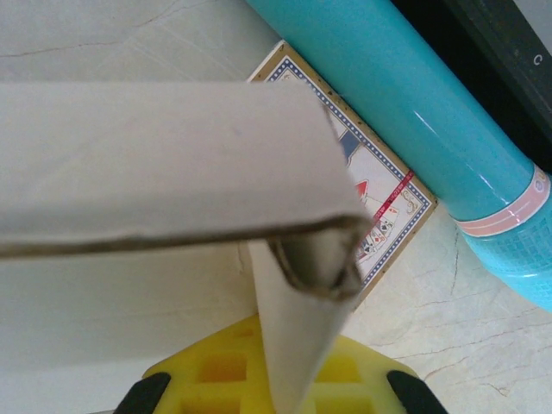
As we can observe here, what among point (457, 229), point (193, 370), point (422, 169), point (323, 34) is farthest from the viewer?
point (457, 229)

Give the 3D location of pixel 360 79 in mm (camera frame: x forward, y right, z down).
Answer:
(113, 30, -43)

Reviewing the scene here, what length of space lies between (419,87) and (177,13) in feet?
0.292

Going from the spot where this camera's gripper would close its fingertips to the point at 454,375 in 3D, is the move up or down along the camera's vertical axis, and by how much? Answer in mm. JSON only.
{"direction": "down", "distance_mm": 53}

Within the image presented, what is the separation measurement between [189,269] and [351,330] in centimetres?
8.0

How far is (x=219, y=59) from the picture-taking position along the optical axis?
12.7 centimetres

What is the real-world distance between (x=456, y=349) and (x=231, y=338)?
14.9cm

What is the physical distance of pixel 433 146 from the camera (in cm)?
12.2

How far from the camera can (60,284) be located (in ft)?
0.407

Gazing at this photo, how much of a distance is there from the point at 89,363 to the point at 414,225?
0.139 meters

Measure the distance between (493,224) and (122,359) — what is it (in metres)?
0.154

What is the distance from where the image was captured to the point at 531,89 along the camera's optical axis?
4.48 inches

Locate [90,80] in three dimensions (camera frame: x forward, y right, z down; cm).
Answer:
(11.7, -6.3, -4.5)

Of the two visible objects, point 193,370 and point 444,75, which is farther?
point 444,75

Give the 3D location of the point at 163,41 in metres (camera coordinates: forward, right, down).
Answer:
(0.121, -0.039, -0.060)

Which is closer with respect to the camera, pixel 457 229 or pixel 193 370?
pixel 193 370

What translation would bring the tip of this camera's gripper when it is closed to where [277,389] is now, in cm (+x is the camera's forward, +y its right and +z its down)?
(-3.4, -0.1, -0.4)

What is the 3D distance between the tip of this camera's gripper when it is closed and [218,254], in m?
0.052

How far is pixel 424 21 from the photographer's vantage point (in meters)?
0.113

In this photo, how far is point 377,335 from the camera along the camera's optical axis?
0.161m

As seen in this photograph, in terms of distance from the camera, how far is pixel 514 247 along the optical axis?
0.131m

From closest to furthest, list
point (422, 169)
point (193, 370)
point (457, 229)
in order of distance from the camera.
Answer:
point (193, 370), point (422, 169), point (457, 229)

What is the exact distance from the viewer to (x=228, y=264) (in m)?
0.138

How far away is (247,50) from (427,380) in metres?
0.179

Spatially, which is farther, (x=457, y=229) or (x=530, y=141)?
(x=457, y=229)

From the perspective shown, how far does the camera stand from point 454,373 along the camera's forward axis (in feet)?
0.578

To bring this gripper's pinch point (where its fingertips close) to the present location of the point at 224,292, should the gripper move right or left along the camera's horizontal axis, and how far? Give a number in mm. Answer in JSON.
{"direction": "left", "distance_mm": 21}
